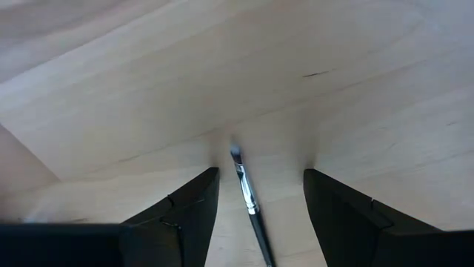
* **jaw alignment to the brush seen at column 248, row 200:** Left by 0.006 meters / down by 0.006 meters
